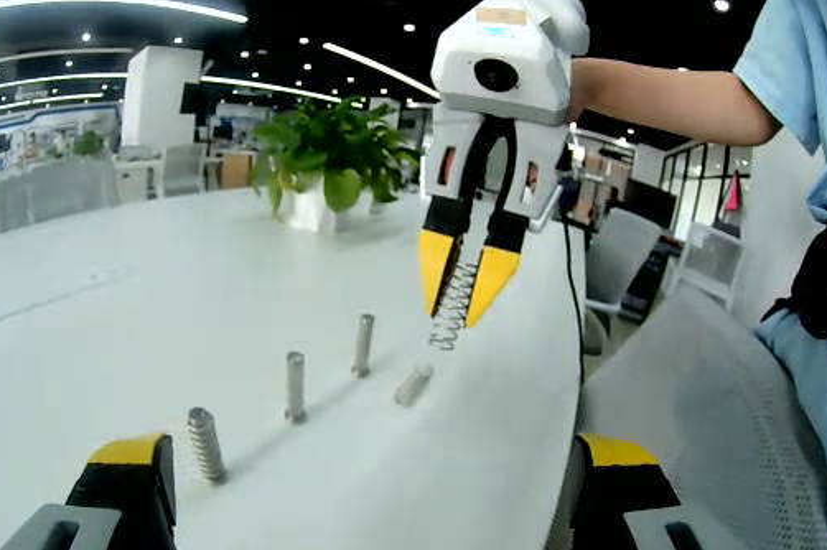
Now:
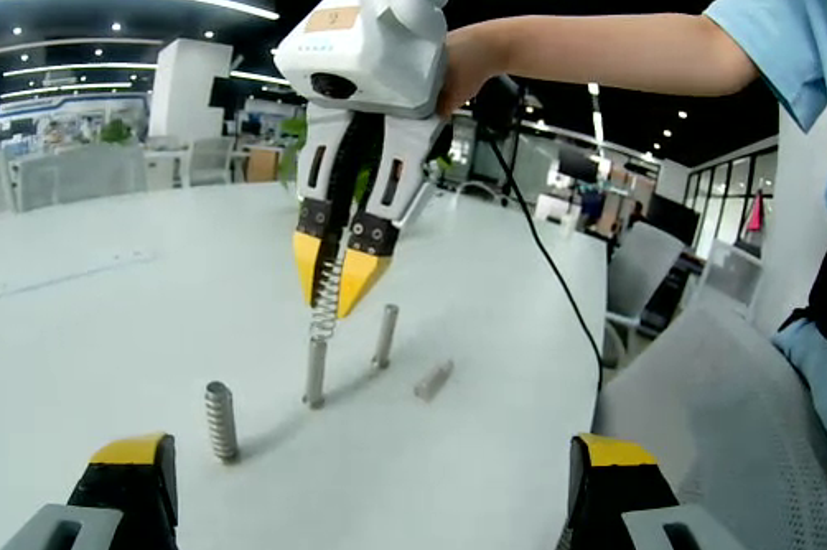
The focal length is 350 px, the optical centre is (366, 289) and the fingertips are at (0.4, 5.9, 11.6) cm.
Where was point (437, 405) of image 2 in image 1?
[418, 411]
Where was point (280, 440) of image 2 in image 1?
[264, 457]
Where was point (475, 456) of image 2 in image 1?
[460, 460]
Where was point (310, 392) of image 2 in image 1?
[291, 407]
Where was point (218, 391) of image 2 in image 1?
[200, 417]
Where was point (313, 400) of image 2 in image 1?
[295, 415]
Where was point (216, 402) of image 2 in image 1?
[199, 428]
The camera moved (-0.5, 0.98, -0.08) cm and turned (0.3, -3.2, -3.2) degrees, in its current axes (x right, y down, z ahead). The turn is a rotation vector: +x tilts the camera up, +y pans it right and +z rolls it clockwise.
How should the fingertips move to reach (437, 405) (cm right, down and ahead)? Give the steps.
Same point in image 1: (418, 411)
Lens distortion: small
Without the rotation = (418, 411) rotated by (-0.3, 3.2, 3.2) degrees = (431, 418)
Shift in y = 418 - 405 = 13 px
Pixels from centre = 418 - 289 = 129 px
Depth = (focal length · move down - pixels from centre · move ahead) / shift = (350 · 0.98 - 129 · (-0.08)) / 13 = (343 - (-10.32)) / 13 = 353.32 / 13 = 27.2 cm
Right of the camera ≈ 5.8 cm
Down from the camera ≈ 9.5 cm
From the fingertips = (right, down, depth) - fingertips = (5.8, 9.5, 27.2) - (0.4, 5.9, 11.6) = (5.4, 3.6, 15.6) cm
Would the fingertips close on that exact spot? no
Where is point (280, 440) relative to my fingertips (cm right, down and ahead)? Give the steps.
Same point in image 1: (264, 457)
Lens distortion: too large to triangulate
Estimated depth ≈ 21.1 cm
Right of the camera ≈ -5.6 cm
Down from the camera ≈ 10.0 cm
From the fingertips = (right, down, depth) - fingertips = (-5.6, 10.0, 21.1) - (0.4, 5.9, 11.6) = (-6.0, 4.1, 9.5) cm
Would the fingertips close on that exact spot? no
